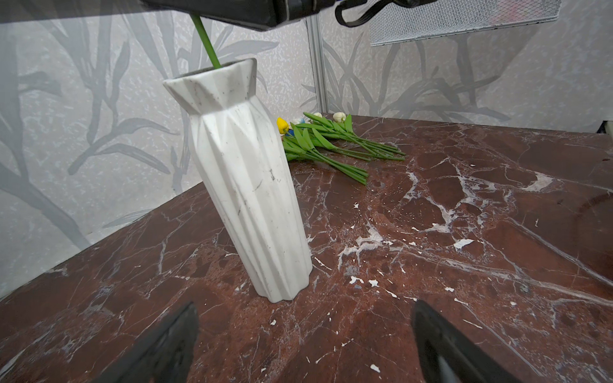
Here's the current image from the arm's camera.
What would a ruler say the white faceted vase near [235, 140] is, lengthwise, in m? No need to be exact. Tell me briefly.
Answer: The actual length of the white faceted vase near [235, 140] is close to 0.24 m.
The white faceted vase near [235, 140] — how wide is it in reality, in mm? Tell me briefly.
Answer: The physical width of the white faceted vase near [235, 140] comes out to 73 mm.
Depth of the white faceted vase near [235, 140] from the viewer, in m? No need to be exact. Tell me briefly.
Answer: The camera is separated from the white faceted vase near [235, 140] by 0.16 m.
